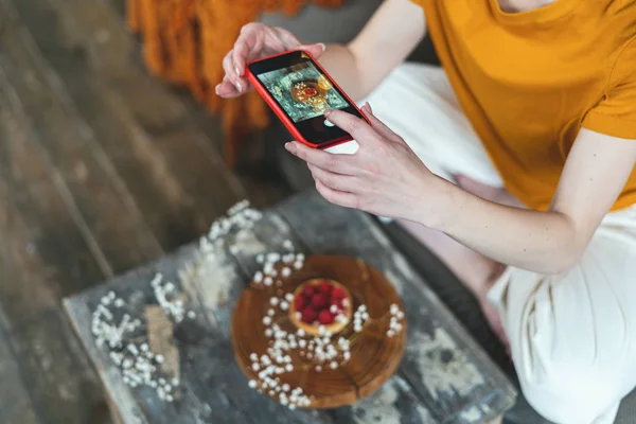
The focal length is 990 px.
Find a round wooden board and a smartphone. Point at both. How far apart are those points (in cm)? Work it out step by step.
Round wooden board: at (363, 342), depth: about 133.6 cm
Smartphone: at (302, 96), depth: about 119.6 cm
Gap in the image plane: about 32.6 cm
Depth gap = 133.6 - 119.6 = 14.0 cm
Distance = sqrt(gap in the image plane^2 + depth gap^2) = sqrt(32.6^2 + 14.0^2) = 35.5 cm
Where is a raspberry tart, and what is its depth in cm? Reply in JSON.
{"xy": [321, 306], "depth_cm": 136.4}
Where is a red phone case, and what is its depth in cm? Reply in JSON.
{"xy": [284, 115], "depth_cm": 116.7}
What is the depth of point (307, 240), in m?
1.484
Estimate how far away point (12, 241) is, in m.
1.912
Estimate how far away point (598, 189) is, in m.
1.224
